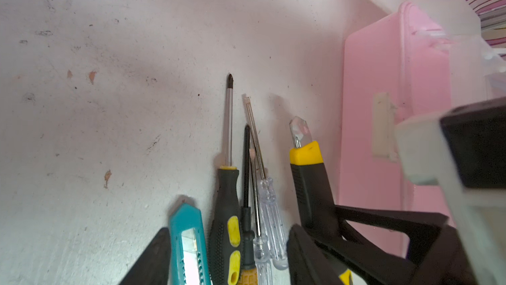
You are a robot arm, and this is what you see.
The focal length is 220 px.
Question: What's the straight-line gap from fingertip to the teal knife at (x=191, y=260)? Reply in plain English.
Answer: Straight-line range from the fingertips to the teal knife at (x=191, y=260): 88 millimetres.

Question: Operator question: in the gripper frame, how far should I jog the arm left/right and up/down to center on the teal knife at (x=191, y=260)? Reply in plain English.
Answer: The alignment correction needed for the teal knife at (x=191, y=260) in the gripper's own frame is 25 millimetres to the left and 75 millimetres down.

